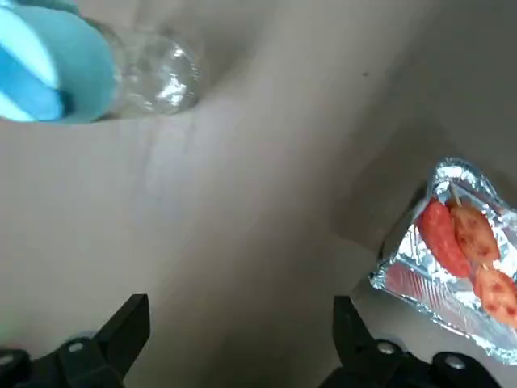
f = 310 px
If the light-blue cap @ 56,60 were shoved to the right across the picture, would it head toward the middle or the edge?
The middle.
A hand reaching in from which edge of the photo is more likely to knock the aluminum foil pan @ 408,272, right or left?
Right.
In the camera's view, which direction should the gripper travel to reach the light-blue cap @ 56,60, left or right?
Left.
